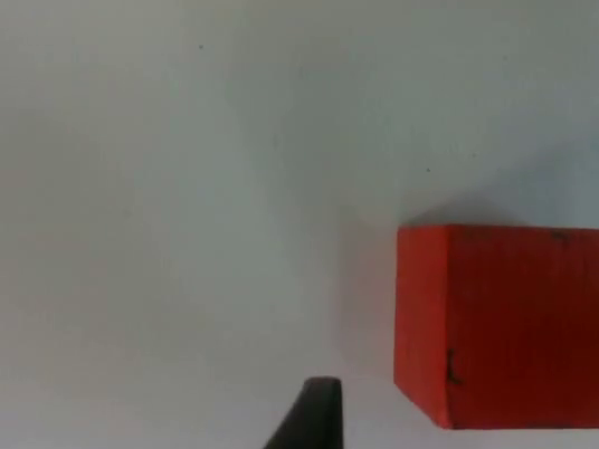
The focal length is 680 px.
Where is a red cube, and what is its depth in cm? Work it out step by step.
Position in the image: (512, 318)
Endpoints: (509, 428), (513, 227)
Size in the image = √((513 − 509)² + (428 − 227)²) = 201 px
True size ≈ 4.8 cm
Distance = focal length × true size / size in the image = 680 × 4.8 / 201 = 16.2 cm
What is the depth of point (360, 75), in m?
0.210
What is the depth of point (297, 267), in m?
0.206
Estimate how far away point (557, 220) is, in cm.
22.0
